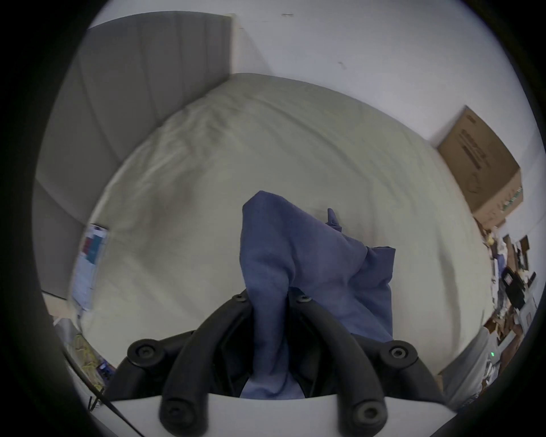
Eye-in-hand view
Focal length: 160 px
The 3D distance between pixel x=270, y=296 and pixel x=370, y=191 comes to 30.9 cm.
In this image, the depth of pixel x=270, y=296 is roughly 9.2 cm.
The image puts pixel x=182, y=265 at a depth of 18.7 cm.
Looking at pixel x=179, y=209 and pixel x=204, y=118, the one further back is pixel x=204, y=118.
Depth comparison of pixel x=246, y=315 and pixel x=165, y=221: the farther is pixel x=165, y=221.
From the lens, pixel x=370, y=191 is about 29.8 cm away.
